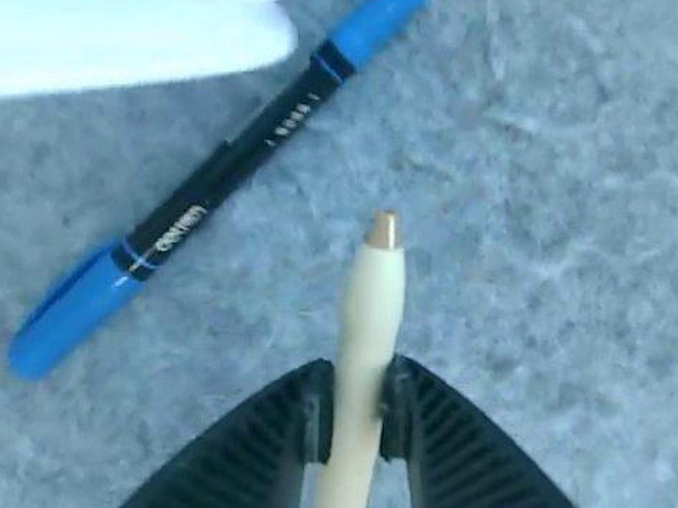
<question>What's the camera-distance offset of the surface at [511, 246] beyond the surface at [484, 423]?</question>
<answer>5.4 cm.</answer>
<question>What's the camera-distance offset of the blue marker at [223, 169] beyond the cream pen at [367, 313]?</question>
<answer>3.9 cm.</answer>
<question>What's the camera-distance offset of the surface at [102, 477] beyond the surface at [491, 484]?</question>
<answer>9.2 cm.</answer>
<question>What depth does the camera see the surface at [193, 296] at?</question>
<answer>17.2 cm.</answer>
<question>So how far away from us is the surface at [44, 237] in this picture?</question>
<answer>17.4 cm.</answer>
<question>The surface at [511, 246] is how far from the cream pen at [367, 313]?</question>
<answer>5.9 cm.</answer>
